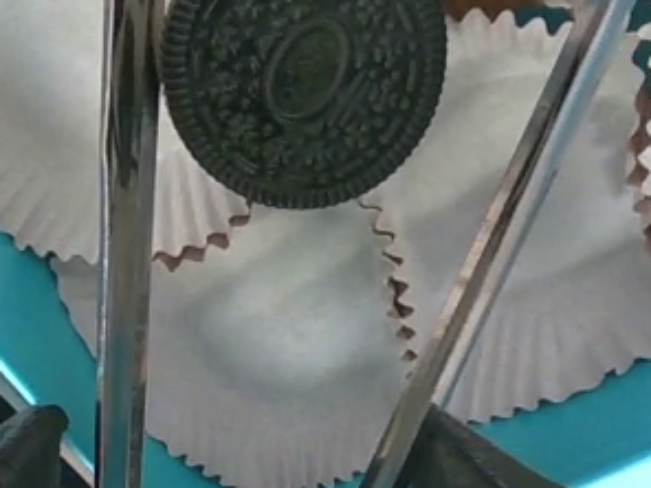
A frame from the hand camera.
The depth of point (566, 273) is 6.7 in.
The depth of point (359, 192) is 5.7 in.
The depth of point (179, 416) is 6.9 in.
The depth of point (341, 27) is 5.3 in.
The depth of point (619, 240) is 6.5 in.
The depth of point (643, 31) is 5.8 in.
